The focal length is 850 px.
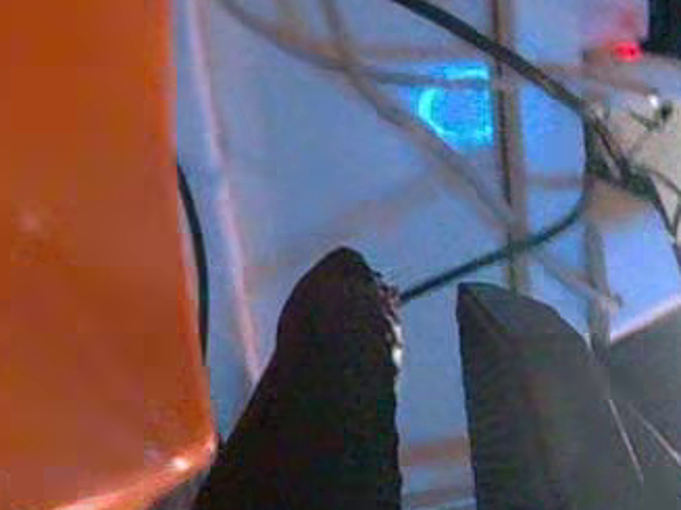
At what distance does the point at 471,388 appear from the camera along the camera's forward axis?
9.0 cm

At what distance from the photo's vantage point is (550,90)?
0.450 meters

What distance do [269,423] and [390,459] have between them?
1.0 cm

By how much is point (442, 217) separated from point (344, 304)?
0.398 m

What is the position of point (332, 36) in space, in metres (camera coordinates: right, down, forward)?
(-0.005, -0.116, 0.446)

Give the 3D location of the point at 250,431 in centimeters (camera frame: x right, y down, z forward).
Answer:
(-0.8, 1.5, 7.1)

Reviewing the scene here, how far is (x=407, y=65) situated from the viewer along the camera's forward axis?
0.453m

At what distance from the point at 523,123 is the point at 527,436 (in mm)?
406

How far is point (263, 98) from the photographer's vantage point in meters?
0.459

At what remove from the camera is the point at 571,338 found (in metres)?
0.085

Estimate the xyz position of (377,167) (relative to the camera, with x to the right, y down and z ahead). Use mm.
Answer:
(21, -49, 475)

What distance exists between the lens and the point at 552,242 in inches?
18.80

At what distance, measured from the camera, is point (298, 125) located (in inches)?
18.31

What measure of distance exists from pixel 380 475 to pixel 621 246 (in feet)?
1.401

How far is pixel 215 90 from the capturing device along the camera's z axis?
1.488 feet

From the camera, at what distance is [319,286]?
9.4cm

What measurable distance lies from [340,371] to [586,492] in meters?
0.024

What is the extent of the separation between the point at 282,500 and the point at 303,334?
0.069 feet
